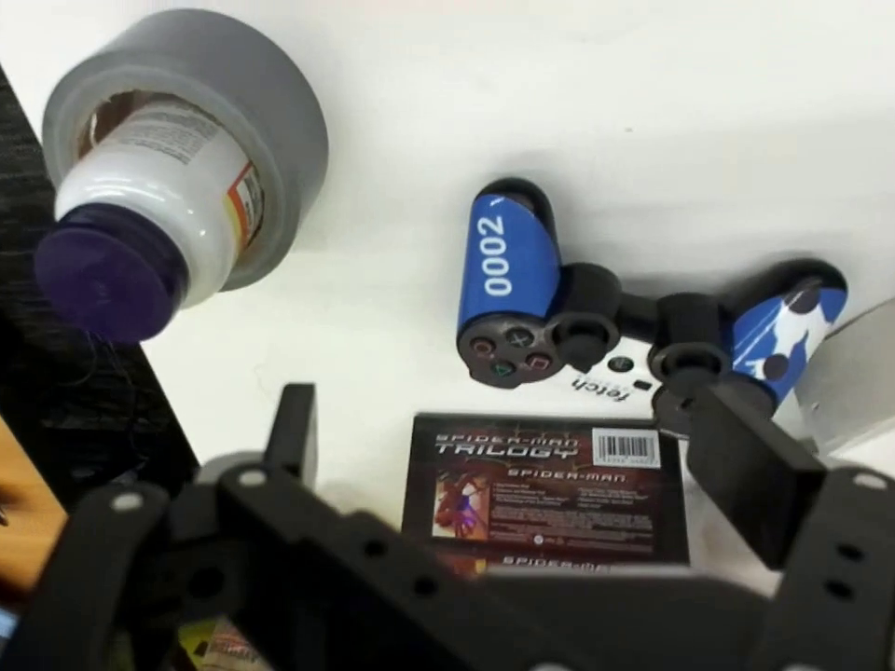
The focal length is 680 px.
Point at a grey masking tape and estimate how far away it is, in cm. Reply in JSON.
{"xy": [190, 54], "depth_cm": 24.3}
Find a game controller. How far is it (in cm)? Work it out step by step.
Location: (551, 318)
Edges: (464, 271), (806, 364)
Span in pixels = √((806 - 464)² + (364 - 271)²) = 354 px
Actual span ≈ 13.8 cm
Depth = focal length × actual span / span in pixels = 680 × 13.8 / 354 = 26.5 cm
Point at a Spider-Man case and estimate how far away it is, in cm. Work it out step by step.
Location: (539, 492)
Edges: (405, 493), (683, 501)
Span in pixels = √((683 - 405)² + (501 - 493)²) = 278 px
Actual span ≈ 13.7 cm
Depth = focal length × actual span / span in pixels = 680 × 13.7 / 278 = 33.5 cm
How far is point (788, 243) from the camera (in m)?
0.282
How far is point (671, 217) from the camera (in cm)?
28.4
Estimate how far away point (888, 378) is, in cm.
26.1
